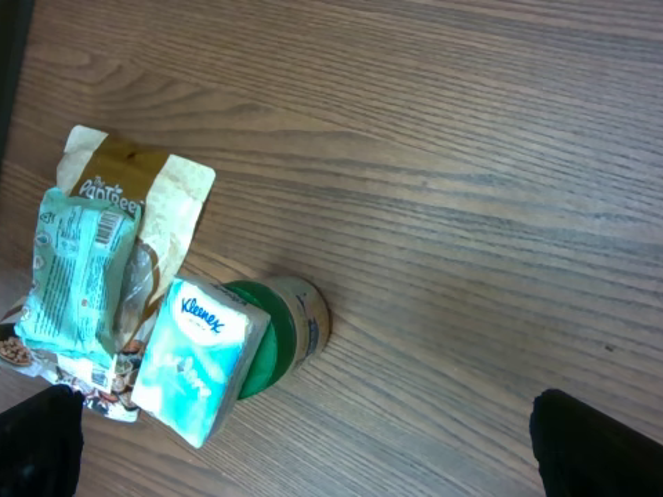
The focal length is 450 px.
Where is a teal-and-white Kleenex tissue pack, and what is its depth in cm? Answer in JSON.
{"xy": [209, 329], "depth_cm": 22.1}
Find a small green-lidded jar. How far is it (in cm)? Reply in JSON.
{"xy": [283, 296], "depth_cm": 27.1}
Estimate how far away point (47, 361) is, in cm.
38.1
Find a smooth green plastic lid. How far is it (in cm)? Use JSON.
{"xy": [274, 358], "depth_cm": 24.1}
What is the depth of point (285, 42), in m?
0.33
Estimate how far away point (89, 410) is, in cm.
40.6
